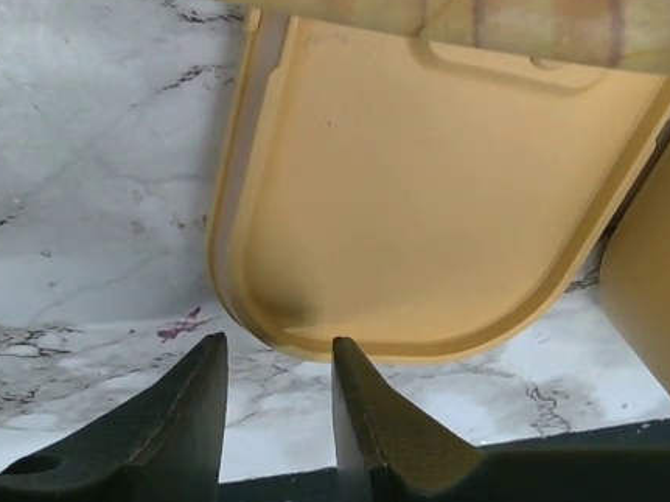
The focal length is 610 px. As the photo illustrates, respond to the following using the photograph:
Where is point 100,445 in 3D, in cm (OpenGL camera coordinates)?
(-3.1, -2.6, -7.9)

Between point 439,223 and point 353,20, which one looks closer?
point 353,20

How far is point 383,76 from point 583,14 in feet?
0.21

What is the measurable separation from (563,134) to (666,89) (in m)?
0.02

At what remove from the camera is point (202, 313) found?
0.524ft

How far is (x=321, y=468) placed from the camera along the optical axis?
21.7cm

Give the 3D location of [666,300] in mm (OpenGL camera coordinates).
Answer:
(82, -12, -153)

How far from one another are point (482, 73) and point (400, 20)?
0.07m

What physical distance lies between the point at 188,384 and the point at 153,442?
25 millimetres

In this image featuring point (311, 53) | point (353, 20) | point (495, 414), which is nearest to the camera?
point (353, 20)

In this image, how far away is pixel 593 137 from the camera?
0.15 metres

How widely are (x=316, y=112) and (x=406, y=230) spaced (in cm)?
4.1

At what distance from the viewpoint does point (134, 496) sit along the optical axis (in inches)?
2.38

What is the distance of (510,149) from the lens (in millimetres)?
144

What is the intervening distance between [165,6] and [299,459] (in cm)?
15.4

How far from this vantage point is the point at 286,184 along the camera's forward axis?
0.13 m

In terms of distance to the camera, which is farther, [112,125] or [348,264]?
[348,264]

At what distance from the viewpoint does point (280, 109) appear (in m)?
0.12

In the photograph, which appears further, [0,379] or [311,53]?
[0,379]

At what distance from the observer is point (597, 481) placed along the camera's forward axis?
3.3cm

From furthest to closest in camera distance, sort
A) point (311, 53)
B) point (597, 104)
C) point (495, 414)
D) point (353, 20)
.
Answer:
1. point (495, 414)
2. point (597, 104)
3. point (311, 53)
4. point (353, 20)

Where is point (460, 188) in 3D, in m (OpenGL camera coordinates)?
(0.030, 0.015, -0.147)

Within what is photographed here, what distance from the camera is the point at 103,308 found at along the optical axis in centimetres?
15.1
